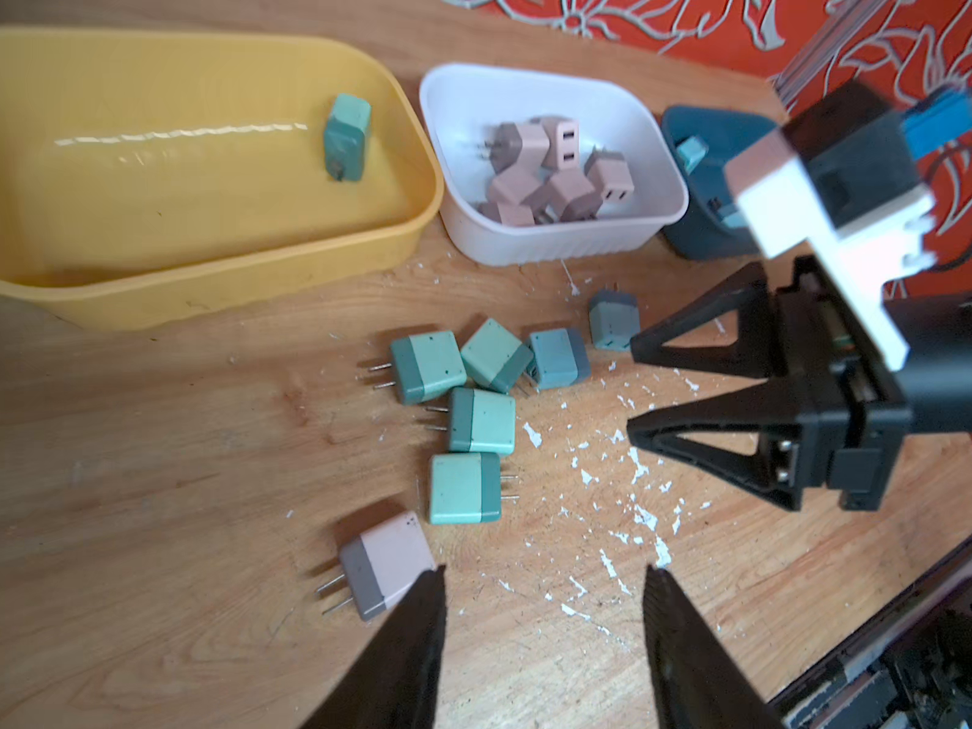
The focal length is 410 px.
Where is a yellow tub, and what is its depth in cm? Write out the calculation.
Pixel: (143, 200)
Endpoints: (188, 316), (197, 34)
Size in the image = sqrt((197 - 188)^2 + (316 - 34)^2) = 282 px
True size: about 17.2 cm
Distance from the camera = focal length * true size / size in the image = 410 * 17.2 / 282 = 25.0 cm
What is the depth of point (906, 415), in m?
0.149
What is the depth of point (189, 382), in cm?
25.0
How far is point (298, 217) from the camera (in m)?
0.311
